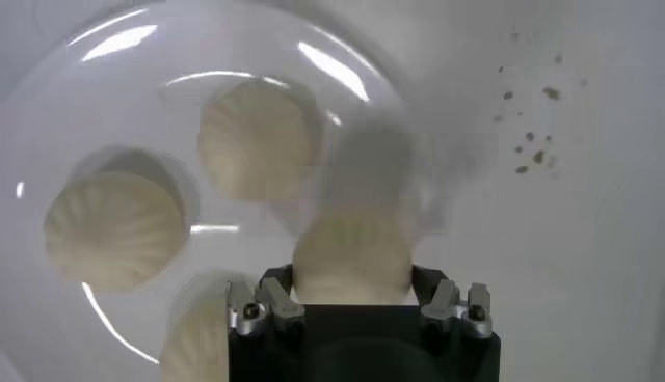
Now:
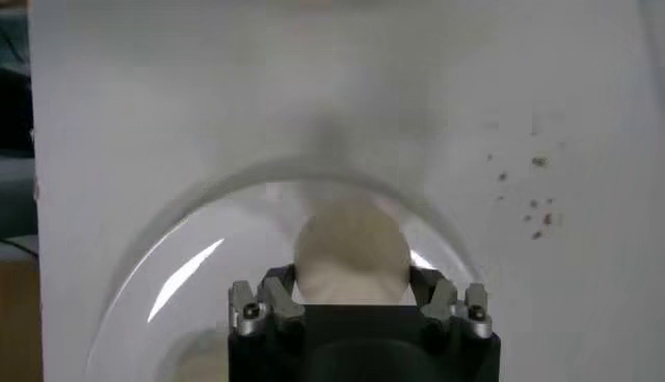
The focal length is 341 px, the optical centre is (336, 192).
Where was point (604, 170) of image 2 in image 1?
[619, 124]
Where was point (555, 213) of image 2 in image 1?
[549, 153]
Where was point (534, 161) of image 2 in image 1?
[548, 90]
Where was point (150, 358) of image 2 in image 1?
[66, 163]
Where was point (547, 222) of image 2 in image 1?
[537, 160]
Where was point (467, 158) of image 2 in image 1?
[476, 62]
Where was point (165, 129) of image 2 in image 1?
out of view
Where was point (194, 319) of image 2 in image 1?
[126, 137]
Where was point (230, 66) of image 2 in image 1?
out of view
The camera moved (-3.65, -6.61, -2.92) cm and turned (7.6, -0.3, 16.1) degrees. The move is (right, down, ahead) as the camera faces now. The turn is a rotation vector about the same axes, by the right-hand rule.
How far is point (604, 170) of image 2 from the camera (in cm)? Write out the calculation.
In image 1: (619, 124)
Lens distortion: small
Corrected for the turn = (619, 124) rotated by (-7.6, 0.3, -16.1) degrees = (590, 96)
Shift in y = 96 - 170 = -74 px
Pixels from centre = 96 - 192 = -96 px
Depth = (focal length * move down - pixels from centre * move ahead) / shift = (341 * (-6.61) - (-96) * (-2.92)) / (-74) = (-2254.01 - 280.32) / (-74) = -2534.33 / (-74) = 34.2 cm
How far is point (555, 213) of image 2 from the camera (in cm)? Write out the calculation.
In image 1: (549, 153)
Lens distortion: small
Corrected for the turn = (549, 153) rotated by (-7.6, 0.3, -16.1) degrees = (535, 141)
Shift in y = 141 - 213 = -72 px
Pixels from centre = 141 - 192 = -51 px
Depth = (focal length * move down - pixels from centre * move ahead) / shift = (341 * (-6.61) - (-51) * (-2.92)) / (-72) = (-2254.01 - 148.92) / (-72) = -2402.93 / (-72) = 33.4 cm
